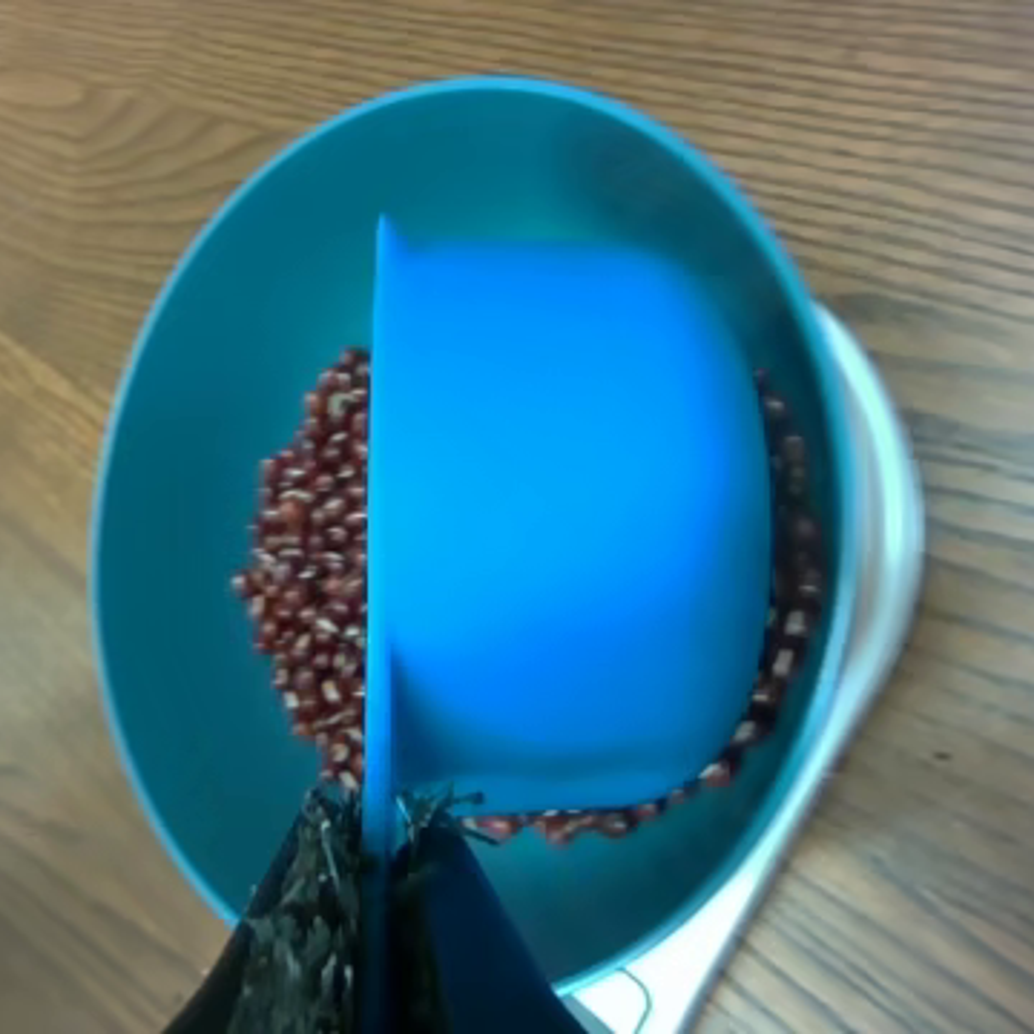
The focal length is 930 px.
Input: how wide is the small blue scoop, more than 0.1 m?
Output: No
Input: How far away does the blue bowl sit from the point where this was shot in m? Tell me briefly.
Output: Looks like 0.184 m.
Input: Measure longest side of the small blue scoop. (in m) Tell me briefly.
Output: 0.071 m.
